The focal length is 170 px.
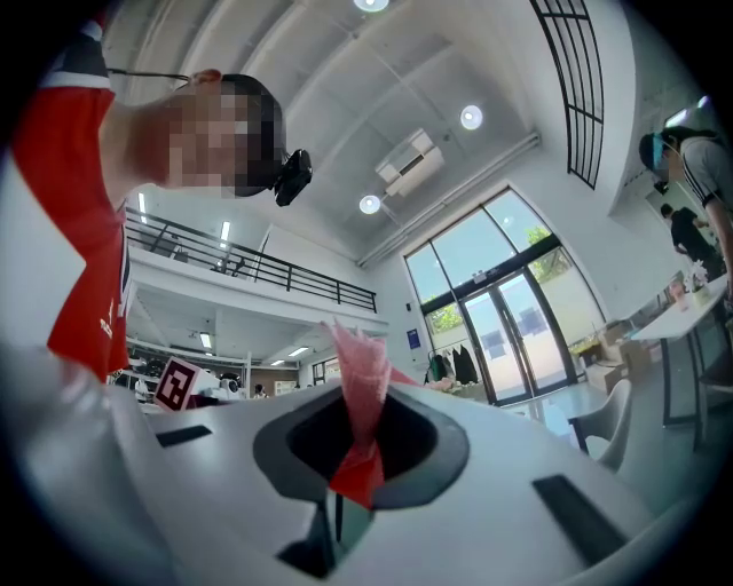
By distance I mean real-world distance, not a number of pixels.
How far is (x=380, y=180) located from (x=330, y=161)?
140.7 cm

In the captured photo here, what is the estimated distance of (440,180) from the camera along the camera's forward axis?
4.127m

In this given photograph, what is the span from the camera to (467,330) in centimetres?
328.2

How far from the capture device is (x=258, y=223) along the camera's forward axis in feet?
13.675

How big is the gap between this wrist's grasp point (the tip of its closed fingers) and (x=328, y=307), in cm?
355.1

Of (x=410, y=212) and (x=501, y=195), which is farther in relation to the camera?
(x=410, y=212)

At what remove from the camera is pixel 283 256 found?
3680mm

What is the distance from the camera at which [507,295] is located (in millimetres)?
2903

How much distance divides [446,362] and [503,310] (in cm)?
155.3

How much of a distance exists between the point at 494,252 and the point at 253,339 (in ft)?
20.876

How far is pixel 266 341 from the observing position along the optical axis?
4.364 metres

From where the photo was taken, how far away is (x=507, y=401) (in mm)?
2367

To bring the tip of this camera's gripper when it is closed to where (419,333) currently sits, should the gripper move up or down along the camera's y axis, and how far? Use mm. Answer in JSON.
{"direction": "down", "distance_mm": 892}

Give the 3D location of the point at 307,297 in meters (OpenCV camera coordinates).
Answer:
(-1.217, 0.085, 3.325)

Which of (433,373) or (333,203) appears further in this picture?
(333,203)

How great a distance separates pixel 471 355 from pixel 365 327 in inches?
94.79

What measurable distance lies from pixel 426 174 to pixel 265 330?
5364 mm

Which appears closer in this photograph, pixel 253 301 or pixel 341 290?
pixel 253 301

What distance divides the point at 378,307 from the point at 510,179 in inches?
186.70

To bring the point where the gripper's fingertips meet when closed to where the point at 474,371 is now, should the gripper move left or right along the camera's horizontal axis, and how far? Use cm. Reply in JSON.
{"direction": "right", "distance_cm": 193.7}

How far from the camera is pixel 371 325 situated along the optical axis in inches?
166.99

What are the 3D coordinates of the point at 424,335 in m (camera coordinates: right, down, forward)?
(1.264, 0.979, 3.736)

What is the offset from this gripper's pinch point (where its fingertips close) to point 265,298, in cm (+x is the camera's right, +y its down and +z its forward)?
(-179.6, 4.1, 263.7)

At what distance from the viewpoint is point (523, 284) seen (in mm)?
2708

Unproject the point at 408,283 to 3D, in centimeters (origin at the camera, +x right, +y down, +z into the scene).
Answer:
(104.0, -24.9, 442.6)
